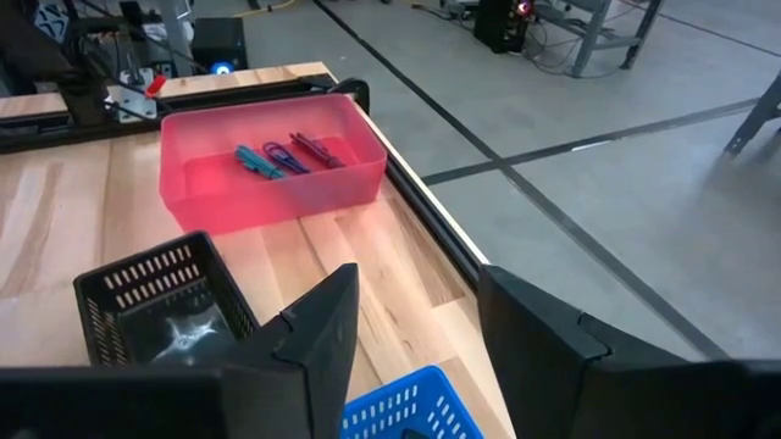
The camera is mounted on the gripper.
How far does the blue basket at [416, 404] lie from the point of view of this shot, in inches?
12.2

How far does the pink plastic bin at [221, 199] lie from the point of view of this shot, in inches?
16.6

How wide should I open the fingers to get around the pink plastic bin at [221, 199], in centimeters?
25.7

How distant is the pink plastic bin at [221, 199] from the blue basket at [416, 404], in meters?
0.282

